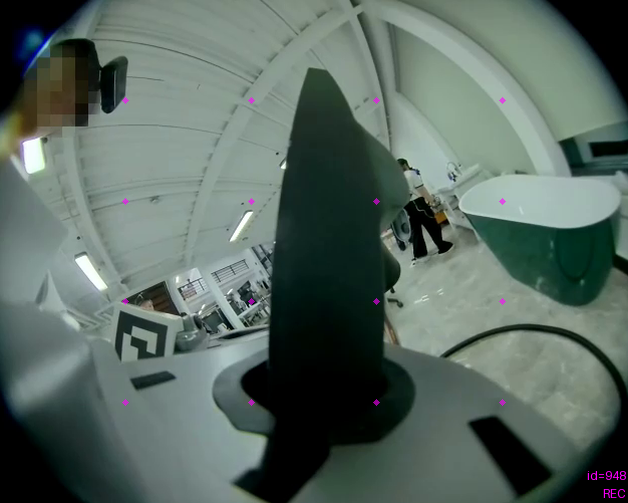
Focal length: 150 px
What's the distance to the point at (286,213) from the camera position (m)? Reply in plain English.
Close to 0.06 m.
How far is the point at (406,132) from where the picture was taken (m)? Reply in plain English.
About 2.34 m from the camera.
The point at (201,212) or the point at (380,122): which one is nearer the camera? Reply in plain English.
The point at (201,212), I think.
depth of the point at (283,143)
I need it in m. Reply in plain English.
2.29 m from the camera.
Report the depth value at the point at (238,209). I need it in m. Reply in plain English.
Approximately 3.29 m.
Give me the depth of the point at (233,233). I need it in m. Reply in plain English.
Close to 3.57 m.
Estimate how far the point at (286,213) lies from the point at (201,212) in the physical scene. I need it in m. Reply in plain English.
3.07 m or so.
